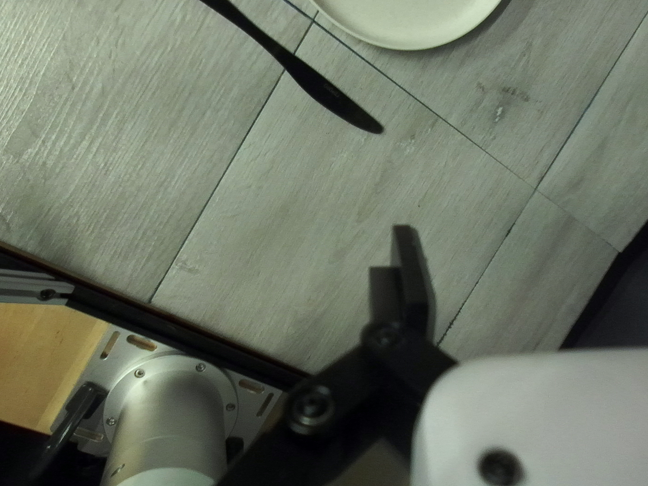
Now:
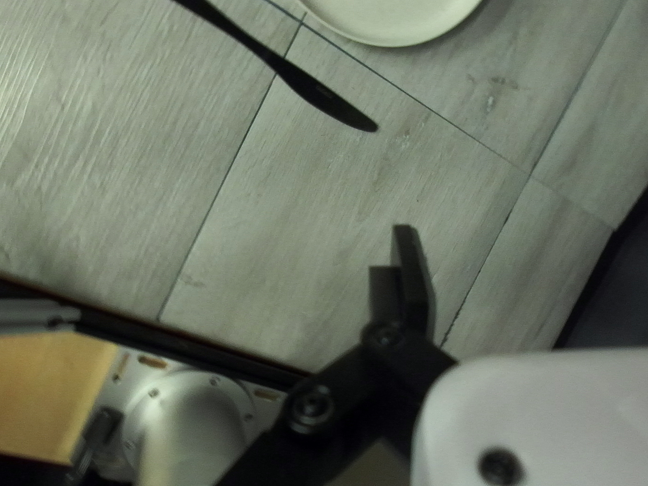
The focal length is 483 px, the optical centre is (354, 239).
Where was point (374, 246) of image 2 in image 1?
[372, 248]
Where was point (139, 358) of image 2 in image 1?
[128, 338]
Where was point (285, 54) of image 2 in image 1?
[295, 51]
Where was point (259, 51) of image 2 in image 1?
[269, 46]
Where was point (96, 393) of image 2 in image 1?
[83, 368]
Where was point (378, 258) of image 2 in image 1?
[375, 260]
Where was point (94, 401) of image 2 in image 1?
[80, 376]
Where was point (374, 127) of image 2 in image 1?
[380, 129]
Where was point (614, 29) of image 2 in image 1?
[632, 47]
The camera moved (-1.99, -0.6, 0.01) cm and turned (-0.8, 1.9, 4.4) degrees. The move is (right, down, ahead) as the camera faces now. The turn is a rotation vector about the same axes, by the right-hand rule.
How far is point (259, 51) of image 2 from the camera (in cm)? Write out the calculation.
In image 1: (269, 46)
Lens distortion: small
Corrected for the turn = (269, 46) rotated by (0.8, -1.9, -4.4) degrees = (237, 45)
Shift in x = 237 - 259 = -22 px
Pixels from centre = 237 - 354 = -117 px
Depth = (focal length × move right - pixels from centre × move ahead) / shift = (483 × (-1.99) - (-117) × 0.01) / (-22) = (-961.17 - (-1.17)) / (-22) = -960 / (-22) = 43.6 cm
